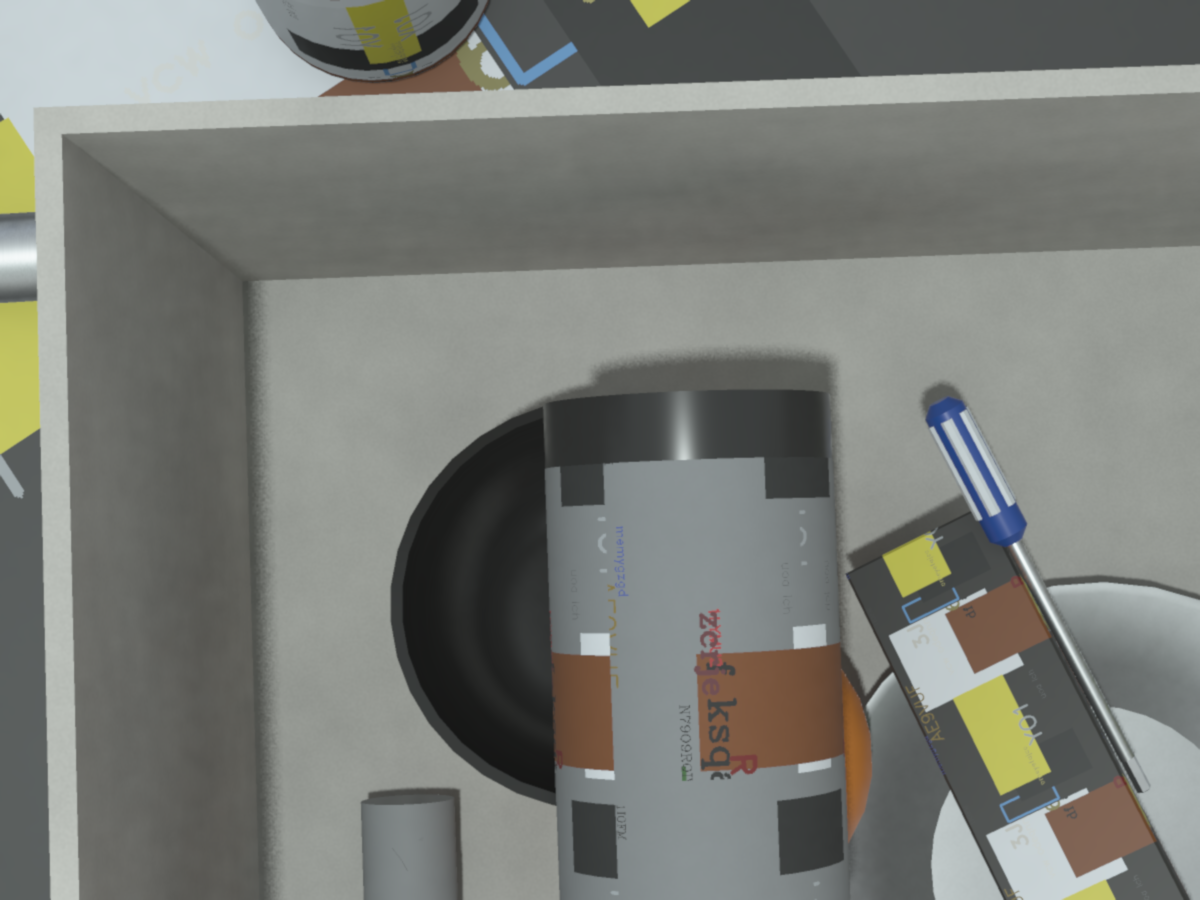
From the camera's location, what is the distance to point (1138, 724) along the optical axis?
0.633 metres

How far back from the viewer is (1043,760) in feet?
1.846

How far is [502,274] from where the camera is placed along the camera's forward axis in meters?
0.644

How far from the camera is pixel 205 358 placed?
1.896 ft

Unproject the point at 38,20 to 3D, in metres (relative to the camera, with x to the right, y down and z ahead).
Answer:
(-0.173, -0.132, 0.652)

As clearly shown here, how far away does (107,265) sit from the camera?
46.4 centimetres

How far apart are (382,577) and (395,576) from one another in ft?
0.314

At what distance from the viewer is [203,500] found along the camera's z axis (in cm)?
56.7

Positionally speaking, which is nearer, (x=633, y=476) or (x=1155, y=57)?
(x=633, y=476)

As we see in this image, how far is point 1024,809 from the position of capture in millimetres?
561

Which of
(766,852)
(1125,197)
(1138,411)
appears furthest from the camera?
(1138,411)

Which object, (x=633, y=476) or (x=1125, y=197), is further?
(x=1125, y=197)

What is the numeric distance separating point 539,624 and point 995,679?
12.4 centimetres

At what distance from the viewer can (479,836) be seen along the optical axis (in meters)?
0.635

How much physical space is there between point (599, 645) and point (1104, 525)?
230mm

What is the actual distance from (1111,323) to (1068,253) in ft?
0.082

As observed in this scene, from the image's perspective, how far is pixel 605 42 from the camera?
65.2 cm

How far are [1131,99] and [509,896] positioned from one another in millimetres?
317

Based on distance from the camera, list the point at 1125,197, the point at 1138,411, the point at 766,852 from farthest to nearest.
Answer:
1. the point at 1138,411
2. the point at 1125,197
3. the point at 766,852

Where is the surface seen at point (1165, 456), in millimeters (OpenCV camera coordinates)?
(171, 2, 641)

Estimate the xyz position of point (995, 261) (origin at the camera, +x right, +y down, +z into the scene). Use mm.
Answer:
(120, -57, 645)

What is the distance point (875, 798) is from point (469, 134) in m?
0.268
